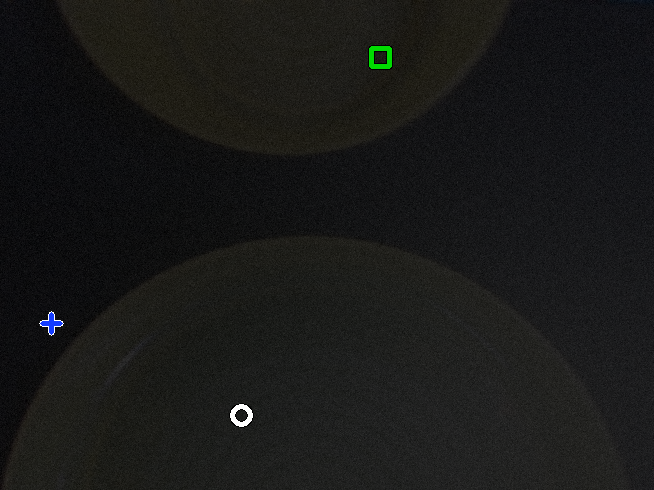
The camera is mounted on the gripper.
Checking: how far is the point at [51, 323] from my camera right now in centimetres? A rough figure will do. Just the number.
20
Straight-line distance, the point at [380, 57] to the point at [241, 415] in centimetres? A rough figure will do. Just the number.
12
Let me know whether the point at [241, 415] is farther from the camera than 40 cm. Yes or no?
no
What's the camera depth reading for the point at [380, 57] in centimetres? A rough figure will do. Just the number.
20
